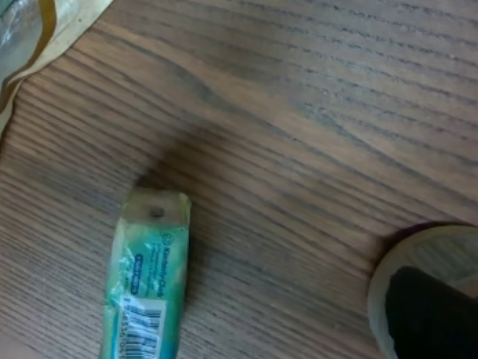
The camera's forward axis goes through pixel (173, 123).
How far is the green packet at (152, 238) from the fingertips along the camera's axes (x right, y down, z forward)? Express x, y, z in mm as the signed offset from the fingertips to it.
(-7, 4, 57)
Taking the camera as the origin, where is the barcode label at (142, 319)? Express it as x, y, z in mm along x right, y down, z forward.
(-11, 67, 153)
